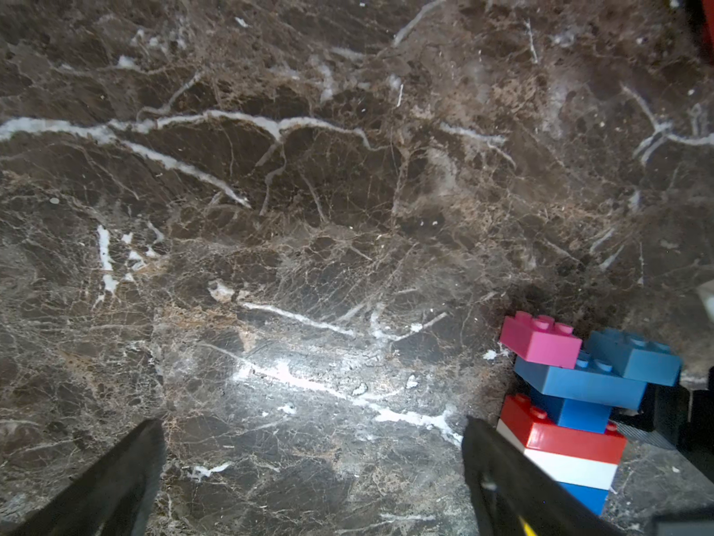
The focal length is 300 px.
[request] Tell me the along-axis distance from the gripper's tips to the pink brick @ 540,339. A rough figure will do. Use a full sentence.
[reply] Moving straight along its axis, the tool tip reaches the level of the pink brick @ 540,339 after 3 inches.
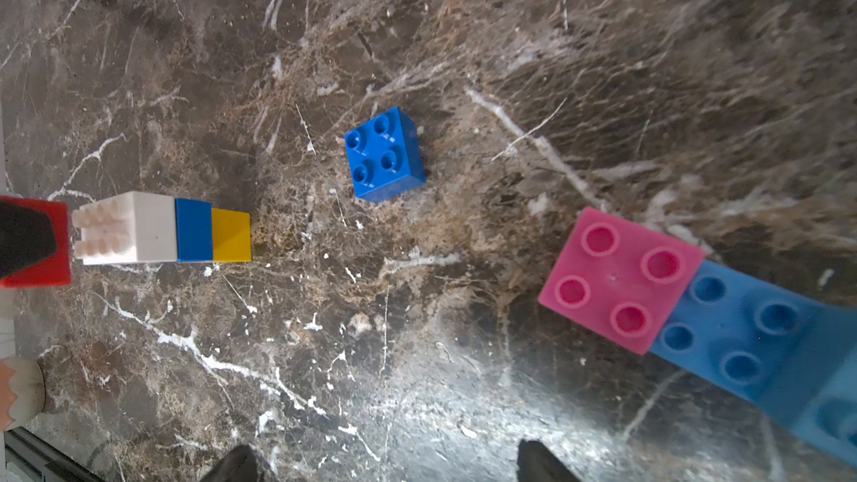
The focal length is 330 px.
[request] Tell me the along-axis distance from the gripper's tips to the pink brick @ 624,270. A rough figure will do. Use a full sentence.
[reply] Moving straight along its axis, the tool tip reaches the level of the pink brick @ 624,270 after 1 inch.
